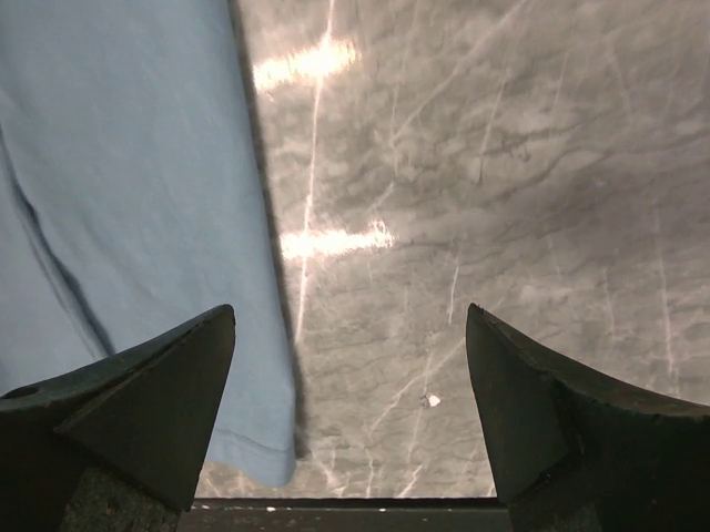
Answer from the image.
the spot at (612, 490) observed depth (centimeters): 6.2
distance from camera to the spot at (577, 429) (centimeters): 7.0
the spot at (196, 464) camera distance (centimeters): 11.7
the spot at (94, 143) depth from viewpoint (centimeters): 22.1
